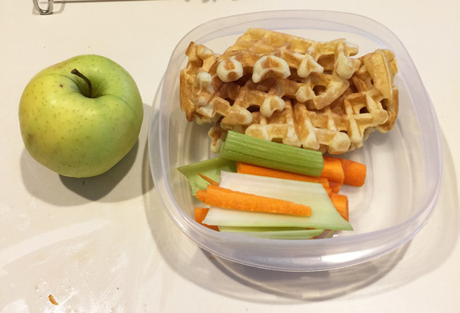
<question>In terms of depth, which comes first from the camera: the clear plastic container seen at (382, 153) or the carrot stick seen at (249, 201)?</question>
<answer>the carrot stick</answer>
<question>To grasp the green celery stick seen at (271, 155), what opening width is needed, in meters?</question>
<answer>0.015 meters</answer>
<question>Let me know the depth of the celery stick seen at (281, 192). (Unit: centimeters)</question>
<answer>31.6 centimeters</answer>
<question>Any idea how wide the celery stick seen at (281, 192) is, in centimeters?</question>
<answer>2.7 centimeters</answer>
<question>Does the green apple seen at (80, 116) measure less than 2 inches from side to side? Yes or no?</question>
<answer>no</answer>
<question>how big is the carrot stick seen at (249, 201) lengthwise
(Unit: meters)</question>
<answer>0.064 meters</answer>
